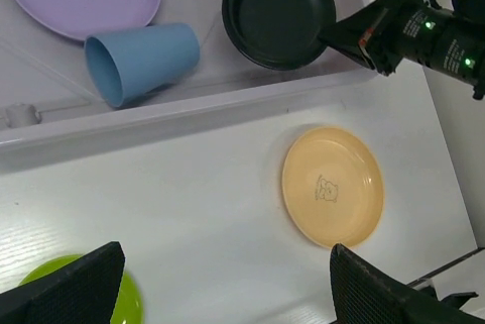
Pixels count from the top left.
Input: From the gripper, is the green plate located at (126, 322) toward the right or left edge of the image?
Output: left
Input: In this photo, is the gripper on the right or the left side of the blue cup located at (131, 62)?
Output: right
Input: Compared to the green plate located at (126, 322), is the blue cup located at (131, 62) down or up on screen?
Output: up
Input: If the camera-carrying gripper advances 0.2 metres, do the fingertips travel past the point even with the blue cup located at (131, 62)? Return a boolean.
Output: false
